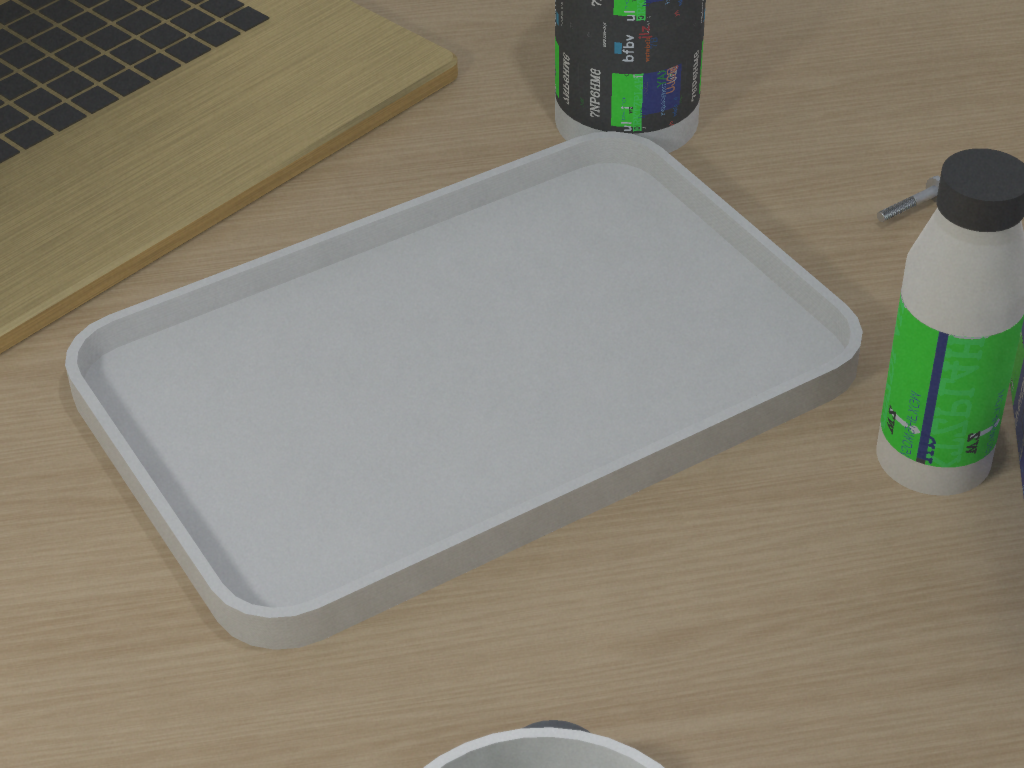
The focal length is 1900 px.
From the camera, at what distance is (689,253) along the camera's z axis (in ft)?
2.688

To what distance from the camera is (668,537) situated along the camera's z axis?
70.2cm

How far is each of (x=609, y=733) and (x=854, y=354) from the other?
0.199m

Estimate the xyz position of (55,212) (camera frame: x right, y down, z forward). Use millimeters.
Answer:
(-200, -75, 833)

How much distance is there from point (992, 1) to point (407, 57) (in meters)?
0.303

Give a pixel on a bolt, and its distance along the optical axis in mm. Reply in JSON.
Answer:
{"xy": [911, 200], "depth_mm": 836}

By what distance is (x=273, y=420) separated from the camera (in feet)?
2.450

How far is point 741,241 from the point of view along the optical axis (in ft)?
2.673

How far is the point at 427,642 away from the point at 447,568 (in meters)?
0.030

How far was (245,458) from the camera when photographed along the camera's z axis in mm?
731

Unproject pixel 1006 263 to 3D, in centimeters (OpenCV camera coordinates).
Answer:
(16.9, -4.1, 64.8)

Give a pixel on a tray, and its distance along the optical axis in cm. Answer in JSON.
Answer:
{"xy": [451, 381], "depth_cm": 76.2}

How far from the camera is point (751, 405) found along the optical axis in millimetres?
728

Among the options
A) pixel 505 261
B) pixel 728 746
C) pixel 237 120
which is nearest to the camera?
pixel 728 746

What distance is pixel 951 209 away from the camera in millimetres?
640

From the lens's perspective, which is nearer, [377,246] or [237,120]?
[377,246]

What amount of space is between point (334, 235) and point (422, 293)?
4.6 cm

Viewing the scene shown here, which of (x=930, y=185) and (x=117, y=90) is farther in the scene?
(x=117, y=90)

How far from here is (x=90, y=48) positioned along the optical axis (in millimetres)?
928
